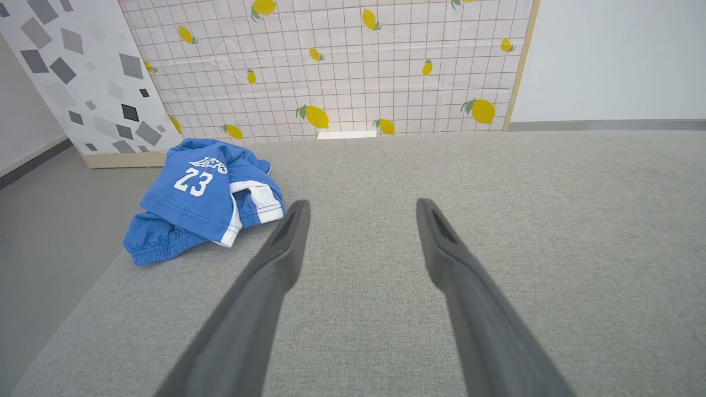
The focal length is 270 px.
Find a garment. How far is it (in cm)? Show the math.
Position in the image: (212, 197)
Edge pixels: (141, 206), (272, 179)
Size in the image = sqrt((272 - 141)^2 + (206 - 179)^2) = 134 px
True size ≈ 15.6 cm
Distance = focal length * true size / size in the image = 270 * 15.6 / 134 = 31.4 cm
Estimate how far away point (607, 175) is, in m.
0.337
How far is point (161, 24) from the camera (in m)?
0.827
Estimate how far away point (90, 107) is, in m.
1.020
